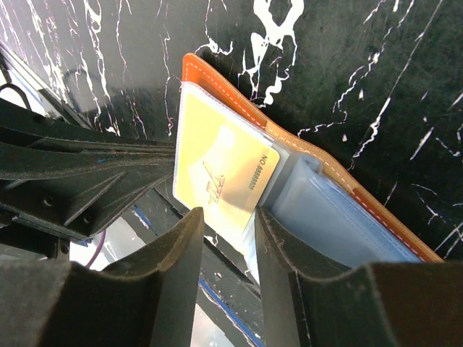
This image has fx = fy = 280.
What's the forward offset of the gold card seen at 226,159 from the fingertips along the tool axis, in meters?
0.016 m
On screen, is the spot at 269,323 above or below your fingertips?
Below
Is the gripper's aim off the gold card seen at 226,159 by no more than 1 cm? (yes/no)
No
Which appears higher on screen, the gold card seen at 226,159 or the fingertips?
The gold card seen at 226,159
